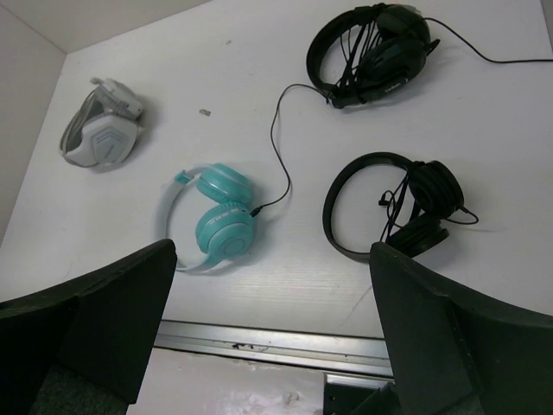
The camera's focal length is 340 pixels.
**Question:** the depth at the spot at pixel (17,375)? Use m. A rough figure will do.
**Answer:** ~0.06 meters

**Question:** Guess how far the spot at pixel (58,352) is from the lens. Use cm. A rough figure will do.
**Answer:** ~7 centimeters

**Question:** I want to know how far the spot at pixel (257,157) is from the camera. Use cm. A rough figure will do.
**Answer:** ~57 centimeters

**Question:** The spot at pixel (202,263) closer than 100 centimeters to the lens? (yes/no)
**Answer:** yes

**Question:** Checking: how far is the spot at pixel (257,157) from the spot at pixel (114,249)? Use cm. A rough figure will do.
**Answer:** ~33 centimeters

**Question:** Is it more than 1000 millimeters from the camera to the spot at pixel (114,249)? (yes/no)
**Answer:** no

